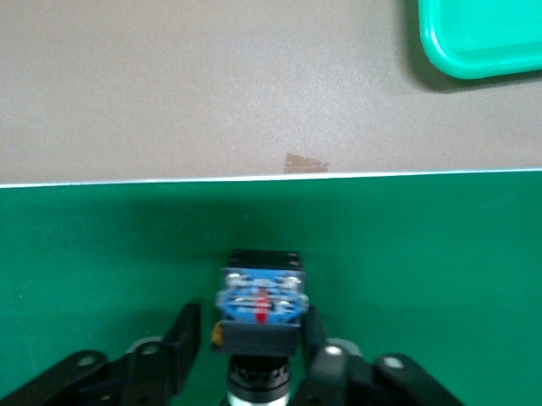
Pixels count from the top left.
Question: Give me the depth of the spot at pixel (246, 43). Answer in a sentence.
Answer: The spot at pixel (246, 43) has a depth from the camera of 21.4 centimeters.

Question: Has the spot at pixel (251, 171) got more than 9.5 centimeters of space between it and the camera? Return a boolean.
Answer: True

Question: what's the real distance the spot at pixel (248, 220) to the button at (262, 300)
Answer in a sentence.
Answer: The estimated distance from the button at (262, 300) to the spot at pixel (248, 220) is 4.0 centimeters.

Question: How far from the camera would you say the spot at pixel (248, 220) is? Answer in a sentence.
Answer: The photo places the spot at pixel (248, 220) at a depth of 15.7 centimeters.

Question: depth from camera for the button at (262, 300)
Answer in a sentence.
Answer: Seen from the camera, the button at (262, 300) lies at a depth of 13.3 centimeters.

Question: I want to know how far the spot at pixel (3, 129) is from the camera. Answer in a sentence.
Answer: From the viewpoint of this photo, the spot at pixel (3, 129) is 22.0 centimeters away.

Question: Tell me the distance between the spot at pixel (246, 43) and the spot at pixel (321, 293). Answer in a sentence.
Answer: In the real scene, the spot at pixel (246, 43) and the spot at pixel (321, 293) are separated by 16.4 centimeters, point to point.

